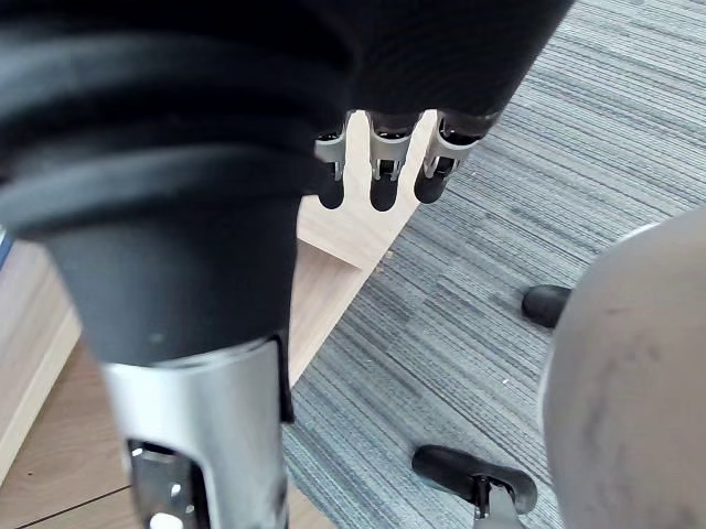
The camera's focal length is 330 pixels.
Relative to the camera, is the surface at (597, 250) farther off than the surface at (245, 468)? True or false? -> true
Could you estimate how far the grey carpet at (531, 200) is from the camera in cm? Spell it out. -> sixty centimetres
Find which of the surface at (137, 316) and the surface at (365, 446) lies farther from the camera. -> the surface at (365, 446)
